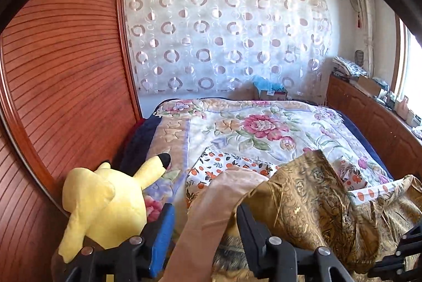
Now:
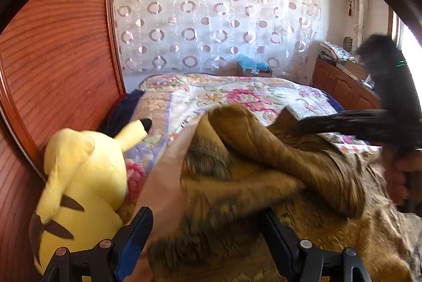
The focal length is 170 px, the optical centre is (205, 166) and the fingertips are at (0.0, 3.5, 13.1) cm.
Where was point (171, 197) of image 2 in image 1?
[199, 276]
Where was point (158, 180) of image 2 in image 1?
[186, 254]
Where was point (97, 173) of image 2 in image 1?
[118, 216]
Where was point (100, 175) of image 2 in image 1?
[120, 217]
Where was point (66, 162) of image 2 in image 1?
[86, 208]
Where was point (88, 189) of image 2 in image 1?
[109, 231]
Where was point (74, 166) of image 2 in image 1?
[95, 211]
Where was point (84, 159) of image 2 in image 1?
[105, 205]
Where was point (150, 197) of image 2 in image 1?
[178, 269]
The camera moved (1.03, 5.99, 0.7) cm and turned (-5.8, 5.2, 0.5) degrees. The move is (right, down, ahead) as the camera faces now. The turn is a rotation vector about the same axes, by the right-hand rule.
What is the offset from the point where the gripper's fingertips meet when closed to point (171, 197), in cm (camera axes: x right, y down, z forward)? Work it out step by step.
In image 1: (199, 276)
Lens distortion: too large to triangulate
Estimated depth: about 12.8 cm
Right of the camera: about -2.7 cm
Down from the camera: about 2.4 cm
Offset = (right, down, depth) - fingertips = (-2.7, 2.4, 12.8) - (0.0, 3.5, 13.1) = (-2.7, -1.1, -0.3) cm
Would closing now pinch that exact spot? maybe
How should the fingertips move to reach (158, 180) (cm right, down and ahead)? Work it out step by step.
In image 1: (186, 254)
Lens distortion: too large to triangulate
Estimated depth: about 15.5 cm
Right of the camera = (x - centre x) * depth / focal length = (158 - 205) * 15.5 / 170 = -4.3 cm
Down from the camera = (y - centre y) * depth / focal length = (180 - 166) * 15.5 / 170 = 1.3 cm
Offset = (right, down, depth) - fingertips = (-4.3, 1.3, 15.5) - (0.0, 3.5, 13.1) = (-4.3, -2.2, 2.4) cm
Would closing now pinch that exact spot? no
